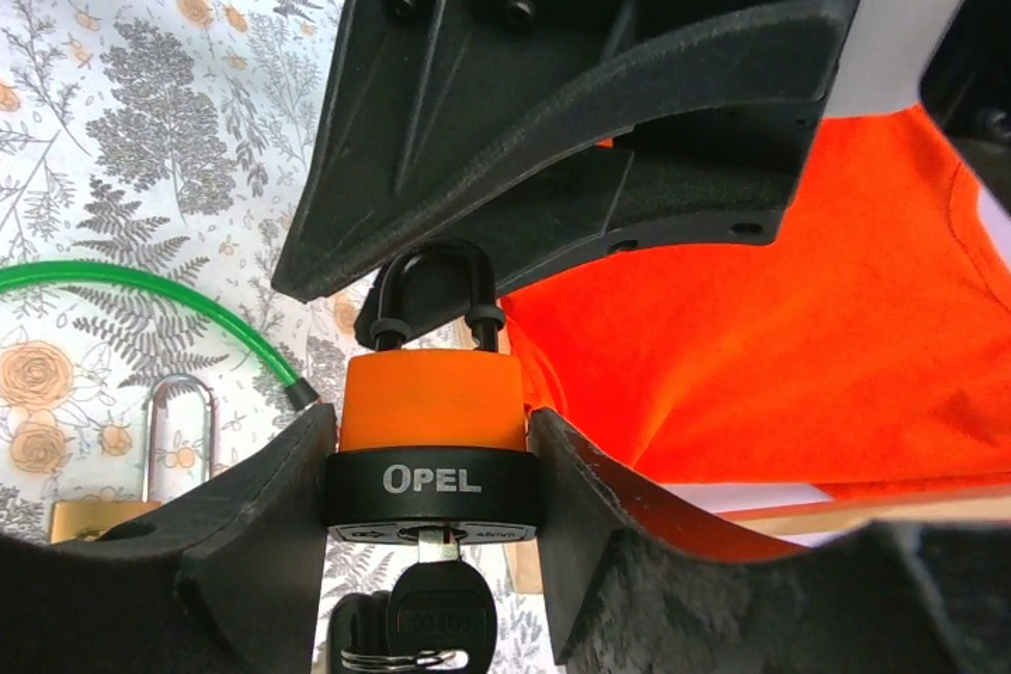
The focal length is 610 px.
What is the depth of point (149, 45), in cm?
44.8
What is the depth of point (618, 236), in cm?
16.7
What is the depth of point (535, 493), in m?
0.130
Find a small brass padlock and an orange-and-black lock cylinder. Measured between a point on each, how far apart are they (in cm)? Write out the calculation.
Small brass padlock: at (82, 518), depth: about 32.0 cm
Orange-and-black lock cylinder: at (433, 466), depth: about 12.4 cm
Offset in the image plane: about 20.0 cm
Depth offset = 32.0 - 12.4 = 19.6 cm
Distance = sqrt(offset in the image plane^2 + depth offset^2) = sqrt(20.0^2 + 19.6^2) = 28.0 cm
